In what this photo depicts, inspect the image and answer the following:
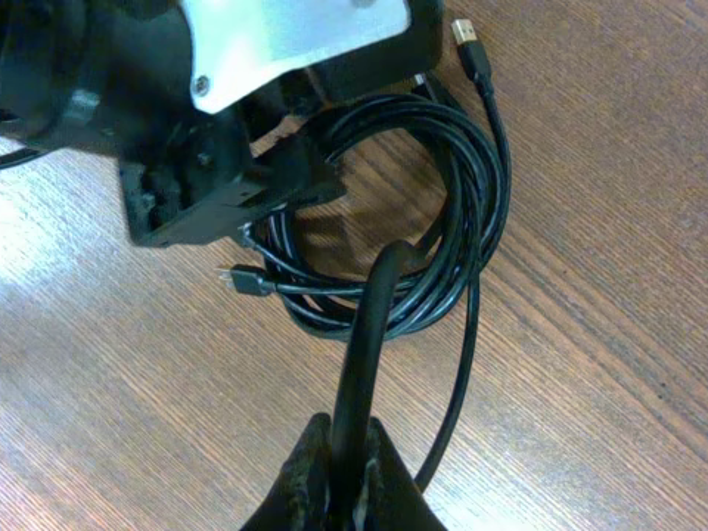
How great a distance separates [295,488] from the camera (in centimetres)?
6.4

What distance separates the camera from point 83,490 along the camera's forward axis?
27.6 cm

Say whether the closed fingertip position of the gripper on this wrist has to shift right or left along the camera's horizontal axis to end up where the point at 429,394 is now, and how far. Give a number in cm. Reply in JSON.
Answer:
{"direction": "right", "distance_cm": 4.1}

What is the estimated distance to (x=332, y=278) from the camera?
240 millimetres

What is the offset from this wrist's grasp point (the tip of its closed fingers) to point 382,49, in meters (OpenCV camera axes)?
(0.010, -0.102, 0.053)

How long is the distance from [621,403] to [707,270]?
0.080 m

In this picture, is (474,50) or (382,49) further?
(474,50)

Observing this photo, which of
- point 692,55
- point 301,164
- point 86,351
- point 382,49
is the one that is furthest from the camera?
point 86,351

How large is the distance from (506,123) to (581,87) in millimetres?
43

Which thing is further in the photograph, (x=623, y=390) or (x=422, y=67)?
(x=623, y=390)

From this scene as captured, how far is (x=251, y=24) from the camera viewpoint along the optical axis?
0.139 meters

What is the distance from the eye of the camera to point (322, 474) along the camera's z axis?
0.071 meters

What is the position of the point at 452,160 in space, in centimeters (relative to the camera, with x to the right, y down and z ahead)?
(4.6, -4.9, 22.5)

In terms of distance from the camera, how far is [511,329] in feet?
0.825

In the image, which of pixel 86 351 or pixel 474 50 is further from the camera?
pixel 86 351

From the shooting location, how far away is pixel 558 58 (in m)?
0.251

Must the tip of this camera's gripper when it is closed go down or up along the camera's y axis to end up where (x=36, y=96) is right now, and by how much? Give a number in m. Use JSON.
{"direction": "up", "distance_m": 0.078}

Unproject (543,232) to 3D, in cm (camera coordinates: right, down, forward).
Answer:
(9.9, -1.7, 25.1)

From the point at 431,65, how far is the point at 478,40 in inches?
4.38

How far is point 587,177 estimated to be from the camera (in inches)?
9.79

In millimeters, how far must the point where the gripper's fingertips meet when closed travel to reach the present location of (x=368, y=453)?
20

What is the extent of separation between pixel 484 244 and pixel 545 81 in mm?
100

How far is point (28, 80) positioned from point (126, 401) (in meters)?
0.206

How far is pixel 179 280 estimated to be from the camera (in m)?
0.272

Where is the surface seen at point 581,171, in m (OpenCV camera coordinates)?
(0.119, -0.049, 0.249)

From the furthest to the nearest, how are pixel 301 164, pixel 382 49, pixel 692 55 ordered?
pixel 692 55, pixel 301 164, pixel 382 49

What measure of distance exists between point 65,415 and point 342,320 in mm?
180
